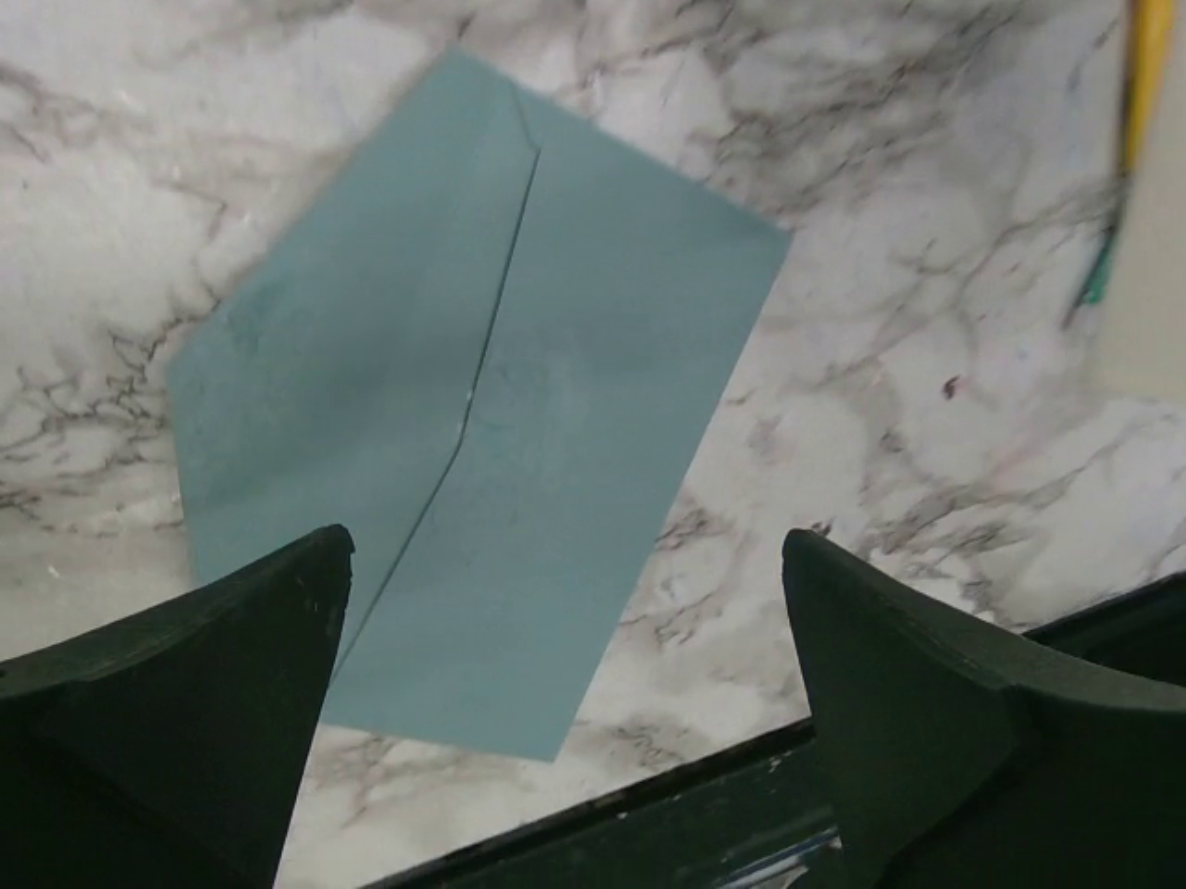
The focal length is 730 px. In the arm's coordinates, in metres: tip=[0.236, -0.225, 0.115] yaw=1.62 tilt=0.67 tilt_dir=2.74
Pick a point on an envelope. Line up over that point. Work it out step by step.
Envelope: pixel (471, 369)
Going straight down, the gripper lands at: (478, 431)
Gap right in the image ~ -0.002 m
Gap up in the image ~ 0.021 m
Image right, in the arm's axes = (cos(yaw), sin(yaw)) = (cos(1.62), sin(1.62)) = (-0.049, 0.999)
Image up, in the arm's axes = (-sin(yaw), cos(yaw)) = (-0.999, -0.049)
Move = gap right * image right + gap up * image up = -0.002 * (-0.049, 0.999) + 0.021 * (-0.999, -0.049) = (-0.021, -0.003) m
New position = tip + move = (0.236, -0.225) + (-0.021, -0.003) = (0.215, -0.228) m
Distance to move = sqrt((-0.021)**2 + (-0.003)**2) = 0.021 m
Lined up already (within 0.02 m)? 0.021 >= 0.02, so no
